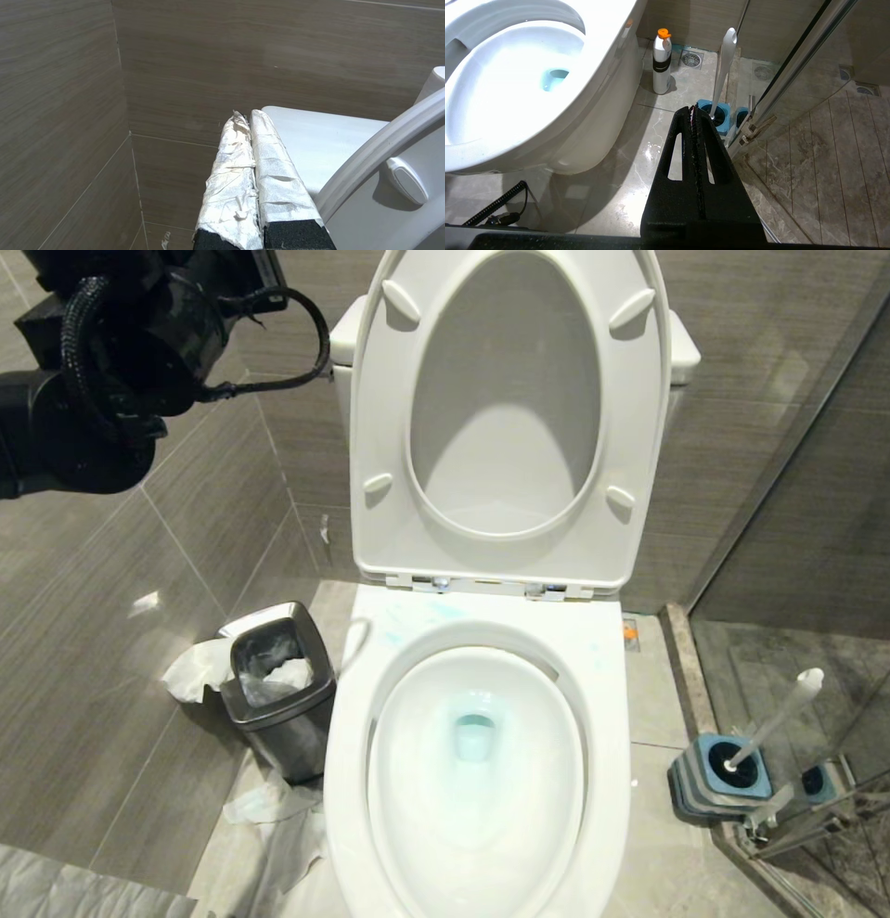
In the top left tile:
| camera distance the spot at (364, 84) minus the raised lid at (409, 147) | 267 millimeters |
| the spot at (121, 162) observed depth | 573 millimeters |
| the spot at (103, 15) z-depth | 423 millimeters |
| measured depth of the spot at (109, 87) | 475 millimeters |
| distance the spot at (103, 15) to the raised lid at (409, 147) | 443 millimeters |
